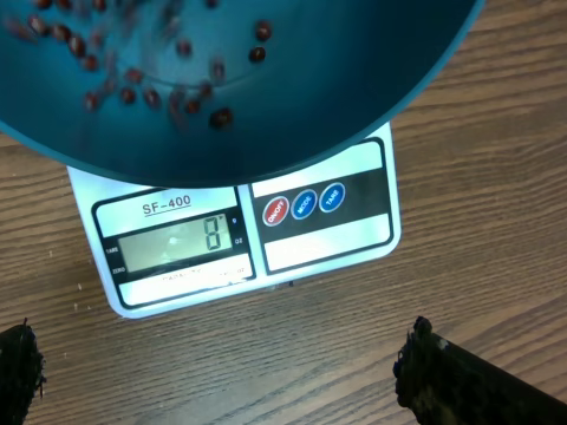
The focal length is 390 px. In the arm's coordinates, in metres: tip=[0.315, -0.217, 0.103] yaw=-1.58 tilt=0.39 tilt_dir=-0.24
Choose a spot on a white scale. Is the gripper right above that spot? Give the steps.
White scale: at (194, 246)
Where the gripper would land: (208, 267)
Offset right in the image ≈ -0.008 m
Offset up in the image ≈ 0.011 m
Image right, in the arm's axes = (cos(yaw), sin(yaw)) = (cos(-1.58), sin(-1.58)) = (-0.009, -1.000)
Image up, in the arm's axes = (-sin(yaw), cos(yaw)) = (1.000, -0.009)
Move = offset right × image right + offset up × image up = -0.008 × (-0.009, -1.000) + 0.011 × (1.000, -0.009) = (0.011, 0.008) m
Goal = tip + move = (0.315, -0.217) + (0.011, 0.008) = (0.326, -0.209) m
Distance to move = √(0.011² + 0.008²) = 0.014 m
Lined up (within 0.02 m)? 0.014 < 0.02, so yes
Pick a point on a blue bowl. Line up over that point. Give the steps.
Blue bowl: at (359, 52)
Where the gripper would land: (208, 267)
Offset right in the image ≈ 0.054 m
Offset up in the image ≈ 0.091 m
Image right, in the arm's axes = (cos(yaw), sin(yaw)) = (cos(-1.58), sin(-1.58)) = (-0.009, -1.000)
Image up, in the arm's axes = (-sin(yaw), cos(yaw)) = (1.000, -0.009)
Move = offset right × image right + offset up × image up = 0.054 × (-0.009, -1.000) + 0.091 × (1.000, -0.009) = (0.091, -0.055) m
Goal = tip + move = (0.315, -0.217) + (0.091, -0.055) = (0.406, -0.272) m
Distance to move = √(0.091² + (-0.055)²) = 0.106 m
Lined up before the move (within 0.02 m)? 0.106 ≥ 0.02, so no
